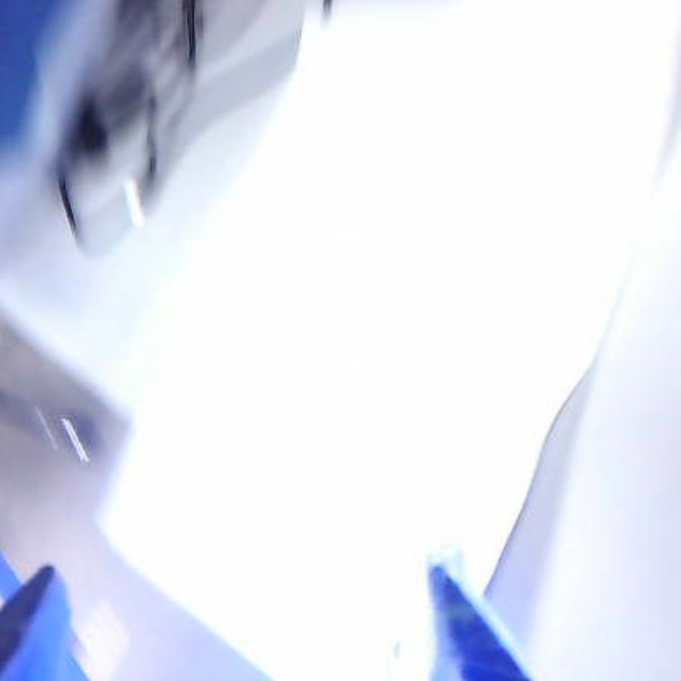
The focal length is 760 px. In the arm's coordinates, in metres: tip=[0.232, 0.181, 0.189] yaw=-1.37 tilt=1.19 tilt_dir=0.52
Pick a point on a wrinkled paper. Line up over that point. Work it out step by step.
Wrinkled paper: at (442, 295)
Where the gripper would land: (651, 664)
Gap right in the image ≈ -0.053 m
Gap up in the image ≈ 0.128 m
Image right, in the arm's axes = (cos(yaw), sin(yaw)) = (cos(-1.37), sin(-1.37)) = (0.199, -0.980)
Image up, in the arm's axes = (-sin(yaw), cos(yaw)) = (0.980, 0.199)
Move = gap right × image right + gap up × image up = -0.053 × (0.199, -0.980) + 0.128 × (0.980, 0.199) = (0.115, 0.077) m
Goal = tip + move = (0.232, 0.181) + (0.115, 0.077) = (0.347, 0.258) m
Length of the move = √(0.115² + 0.077²) = 0.138 m
Lined up to begin with (within 0.02 m)? 0.138 ≥ 0.02, so no
